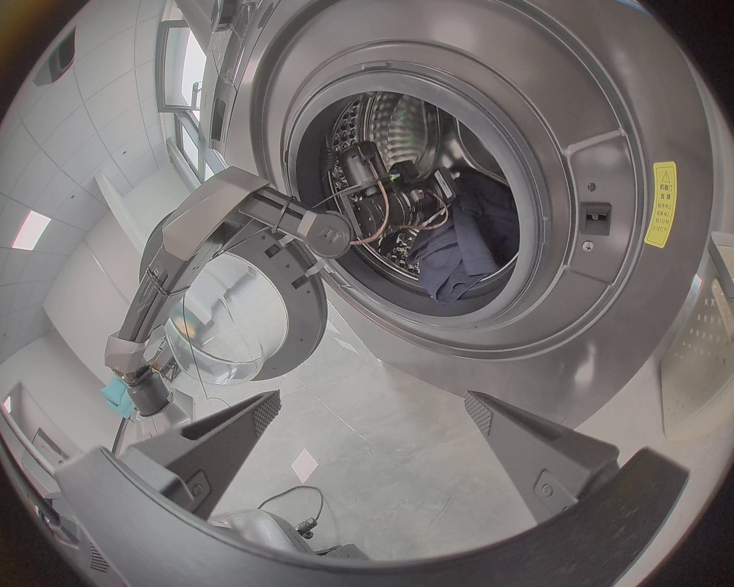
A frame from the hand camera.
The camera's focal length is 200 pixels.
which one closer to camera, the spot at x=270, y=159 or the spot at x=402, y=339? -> spot at x=270, y=159
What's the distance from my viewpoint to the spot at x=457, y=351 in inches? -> 11.9
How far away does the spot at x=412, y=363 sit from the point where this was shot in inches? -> 19.0
